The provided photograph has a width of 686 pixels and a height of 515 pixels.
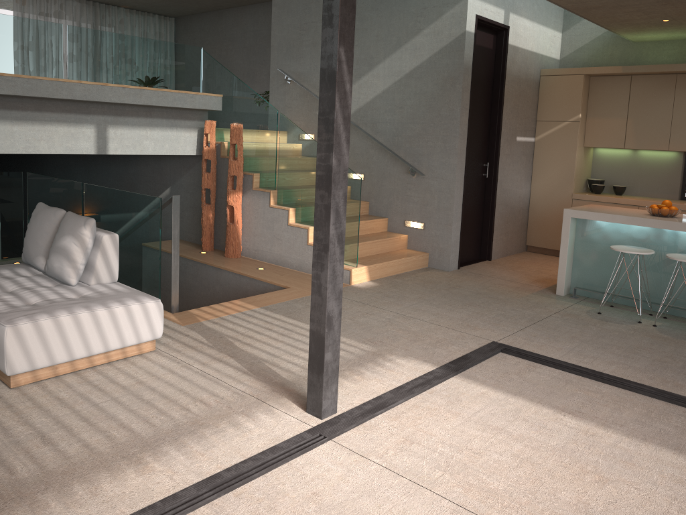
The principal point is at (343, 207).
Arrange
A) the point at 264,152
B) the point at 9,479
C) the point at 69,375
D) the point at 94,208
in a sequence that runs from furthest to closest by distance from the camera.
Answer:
the point at 264,152, the point at 94,208, the point at 69,375, the point at 9,479

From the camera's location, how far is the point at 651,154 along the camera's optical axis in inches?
311

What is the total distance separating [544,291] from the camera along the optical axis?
247 inches

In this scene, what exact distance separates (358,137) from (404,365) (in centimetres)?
428

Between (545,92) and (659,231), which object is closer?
(659,231)

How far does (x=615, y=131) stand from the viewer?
307 inches

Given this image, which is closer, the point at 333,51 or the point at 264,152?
the point at 333,51

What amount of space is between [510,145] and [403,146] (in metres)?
1.54

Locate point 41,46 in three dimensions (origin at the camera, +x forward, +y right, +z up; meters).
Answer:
(5.95, -3.03, 1.62)

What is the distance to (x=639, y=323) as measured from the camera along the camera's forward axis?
5.27 meters

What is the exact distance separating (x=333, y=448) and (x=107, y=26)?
43.7ft

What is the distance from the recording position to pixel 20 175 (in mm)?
6503

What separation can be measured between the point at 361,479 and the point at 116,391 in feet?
5.21

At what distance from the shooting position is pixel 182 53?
7150 mm

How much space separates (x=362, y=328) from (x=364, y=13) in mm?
4466

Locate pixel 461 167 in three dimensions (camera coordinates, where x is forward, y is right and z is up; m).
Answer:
(6.93, 1.39, 0.47)

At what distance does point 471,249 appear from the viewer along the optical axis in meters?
7.62

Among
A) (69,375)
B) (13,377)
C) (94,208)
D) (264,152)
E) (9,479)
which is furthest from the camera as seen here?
(264,152)

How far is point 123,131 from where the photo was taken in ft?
22.3

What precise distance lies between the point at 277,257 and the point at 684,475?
15.6ft

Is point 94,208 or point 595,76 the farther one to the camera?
point 595,76

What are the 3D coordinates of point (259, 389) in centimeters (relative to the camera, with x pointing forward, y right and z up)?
(357, -50, -109)

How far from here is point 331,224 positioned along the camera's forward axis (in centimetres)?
309
